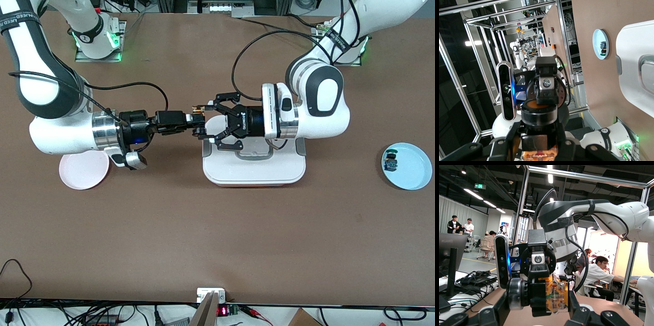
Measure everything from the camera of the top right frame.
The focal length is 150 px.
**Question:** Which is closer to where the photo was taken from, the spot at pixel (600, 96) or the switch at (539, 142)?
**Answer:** The switch at (539, 142)

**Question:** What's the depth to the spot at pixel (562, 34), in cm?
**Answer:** 198.5 cm

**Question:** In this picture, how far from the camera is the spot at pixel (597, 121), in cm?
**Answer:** 134.9 cm

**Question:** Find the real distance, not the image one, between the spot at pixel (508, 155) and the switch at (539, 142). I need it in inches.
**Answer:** 1.2 in

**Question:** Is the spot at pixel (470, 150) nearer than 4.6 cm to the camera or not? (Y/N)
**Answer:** N

